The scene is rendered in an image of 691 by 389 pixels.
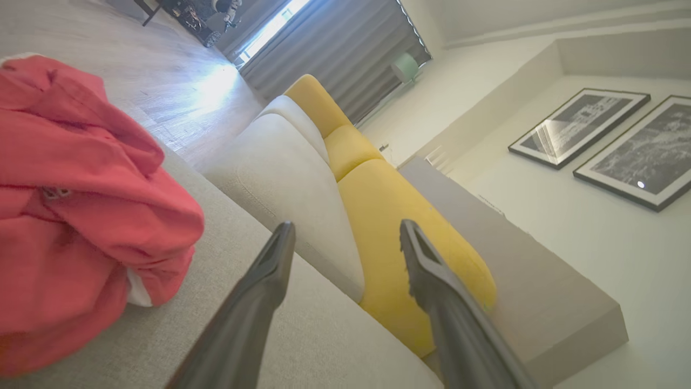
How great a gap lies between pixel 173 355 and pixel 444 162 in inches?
83.21

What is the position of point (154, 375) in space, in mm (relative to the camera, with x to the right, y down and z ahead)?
(-141, 125, 187)

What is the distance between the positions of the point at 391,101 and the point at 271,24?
5.711 ft

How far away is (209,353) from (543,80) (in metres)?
2.615

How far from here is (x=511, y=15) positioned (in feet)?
7.614

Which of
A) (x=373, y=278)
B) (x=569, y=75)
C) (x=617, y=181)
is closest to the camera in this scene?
(x=373, y=278)

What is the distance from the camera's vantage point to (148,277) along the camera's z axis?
0.596 ft

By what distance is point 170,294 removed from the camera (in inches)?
8.48

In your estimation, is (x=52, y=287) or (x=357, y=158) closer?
(x=52, y=287)

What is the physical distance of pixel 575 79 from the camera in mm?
1846

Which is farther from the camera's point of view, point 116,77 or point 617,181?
point 617,181

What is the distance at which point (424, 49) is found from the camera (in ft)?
11.557

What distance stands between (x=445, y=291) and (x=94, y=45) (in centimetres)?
162.5

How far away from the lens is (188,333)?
8.95 inches

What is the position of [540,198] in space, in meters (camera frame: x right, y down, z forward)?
(1.047, -0.047, 1.391)

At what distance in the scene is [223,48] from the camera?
3.139 meters

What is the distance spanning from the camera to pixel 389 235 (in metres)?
1.028

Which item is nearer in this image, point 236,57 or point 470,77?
point 470,77

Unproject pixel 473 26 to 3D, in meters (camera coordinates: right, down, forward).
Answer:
(1.413, -1.997, 2.837)

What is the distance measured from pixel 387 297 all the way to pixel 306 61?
3401 millimetres

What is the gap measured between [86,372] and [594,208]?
1.660 metres

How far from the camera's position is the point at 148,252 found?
0.514 feet

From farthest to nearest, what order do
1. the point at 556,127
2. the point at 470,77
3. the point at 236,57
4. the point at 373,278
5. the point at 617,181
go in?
the point at 236,57
the point at 470,77
the point at 556,127
the point at 617,181
the point at 373,278
